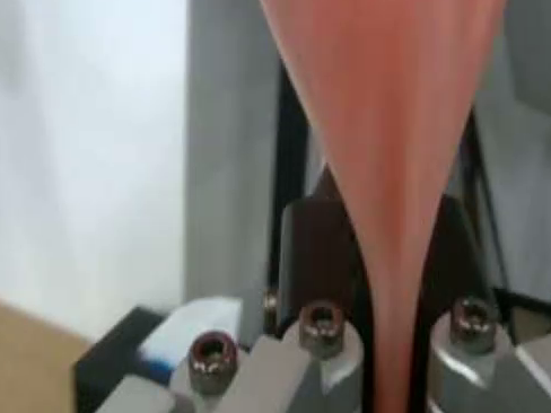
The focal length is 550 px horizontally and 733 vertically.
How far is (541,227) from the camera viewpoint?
2658 millimetres

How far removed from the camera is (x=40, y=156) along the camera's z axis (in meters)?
0.779

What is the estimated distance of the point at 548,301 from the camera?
2.710 m

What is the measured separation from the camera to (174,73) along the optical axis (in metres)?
0.663

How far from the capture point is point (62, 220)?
0.788m

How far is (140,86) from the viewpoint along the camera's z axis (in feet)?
2.257

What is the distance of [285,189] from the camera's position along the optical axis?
790mm

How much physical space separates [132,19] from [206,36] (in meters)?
0.089

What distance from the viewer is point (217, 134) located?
2.417 ft

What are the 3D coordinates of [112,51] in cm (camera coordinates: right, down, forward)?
(-20.0, -14.5, 69.2)

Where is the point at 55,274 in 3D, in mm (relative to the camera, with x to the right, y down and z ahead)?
(-314, 74, 816)

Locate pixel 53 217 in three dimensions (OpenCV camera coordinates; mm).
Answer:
(-309, 11, 793)

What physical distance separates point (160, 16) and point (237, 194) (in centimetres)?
23.3

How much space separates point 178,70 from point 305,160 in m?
0.213

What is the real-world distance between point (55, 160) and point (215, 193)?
221 millimetres

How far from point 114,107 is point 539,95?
136.0cm

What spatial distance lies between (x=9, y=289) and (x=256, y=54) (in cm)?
46.1

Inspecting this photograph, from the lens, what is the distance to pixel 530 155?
2.604 m
